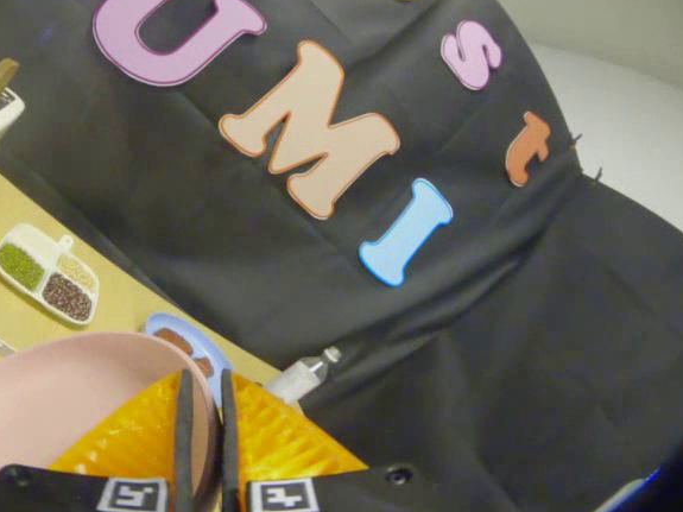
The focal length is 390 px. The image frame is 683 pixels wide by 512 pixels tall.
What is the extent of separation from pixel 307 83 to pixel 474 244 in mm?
725

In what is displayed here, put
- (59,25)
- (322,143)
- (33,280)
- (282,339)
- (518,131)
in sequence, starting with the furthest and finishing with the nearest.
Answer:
1. (518,131)
2. (282,339)
3. (322,143)
4. (59,25)
5. (33,280)

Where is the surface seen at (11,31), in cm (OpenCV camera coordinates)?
(-61.6, -52.8, 43.7)

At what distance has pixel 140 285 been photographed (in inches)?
25.82

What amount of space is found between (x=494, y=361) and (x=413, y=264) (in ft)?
1.475

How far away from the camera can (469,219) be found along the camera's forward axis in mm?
1127

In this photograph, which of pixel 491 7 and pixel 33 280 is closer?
pixel 33 280

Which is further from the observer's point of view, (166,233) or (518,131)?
(518,131)

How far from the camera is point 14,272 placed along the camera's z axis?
357mm

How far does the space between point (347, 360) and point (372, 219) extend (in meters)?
0.466

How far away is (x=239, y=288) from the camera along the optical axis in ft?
2.896

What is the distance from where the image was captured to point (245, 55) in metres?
0.693

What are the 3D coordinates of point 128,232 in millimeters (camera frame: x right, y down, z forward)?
(-445, -54, 733)

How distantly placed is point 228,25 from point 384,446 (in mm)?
1308

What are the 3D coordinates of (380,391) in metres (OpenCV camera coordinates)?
(0.153, 0.490, 1.186)

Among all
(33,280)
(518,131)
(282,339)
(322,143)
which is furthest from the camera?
(518,131)

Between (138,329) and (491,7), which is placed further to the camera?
(491,7)

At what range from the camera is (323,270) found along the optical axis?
0.966 metres

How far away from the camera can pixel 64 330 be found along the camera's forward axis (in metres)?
0.384

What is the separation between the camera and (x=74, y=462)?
0.065 meters

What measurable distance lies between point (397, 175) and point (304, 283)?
0.383 meters

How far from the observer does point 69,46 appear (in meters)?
0.519

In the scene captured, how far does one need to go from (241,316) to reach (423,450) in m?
0.703
